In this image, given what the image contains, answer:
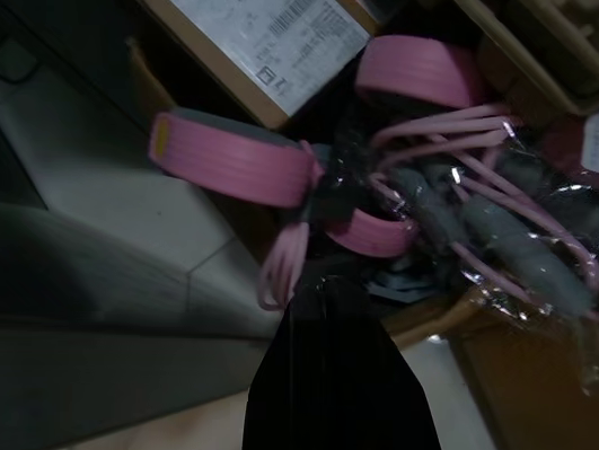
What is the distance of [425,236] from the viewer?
27.7 centimetres

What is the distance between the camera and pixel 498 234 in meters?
0.246

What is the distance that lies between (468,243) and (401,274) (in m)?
0.111

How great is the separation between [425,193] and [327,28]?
0.141 m

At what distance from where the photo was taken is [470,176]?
252 millimetres

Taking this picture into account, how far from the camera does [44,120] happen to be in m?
0.812

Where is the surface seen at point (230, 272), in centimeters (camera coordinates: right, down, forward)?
(-10.6, 7.2, 69.5)

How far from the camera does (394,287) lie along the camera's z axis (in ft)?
1.216

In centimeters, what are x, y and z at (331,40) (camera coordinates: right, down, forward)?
(2.2, -13.0, 31.7)

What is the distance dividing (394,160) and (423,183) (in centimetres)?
2.2

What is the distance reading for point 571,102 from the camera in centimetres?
19.0

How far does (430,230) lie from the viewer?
270 mm

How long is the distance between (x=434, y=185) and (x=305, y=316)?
19.6cm

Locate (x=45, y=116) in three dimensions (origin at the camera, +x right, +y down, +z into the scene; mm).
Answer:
(-466, -199, 812)

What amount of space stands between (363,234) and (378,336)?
0.200m

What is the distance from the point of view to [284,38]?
1.034 ft

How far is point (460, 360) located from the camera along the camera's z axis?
0.586 meters
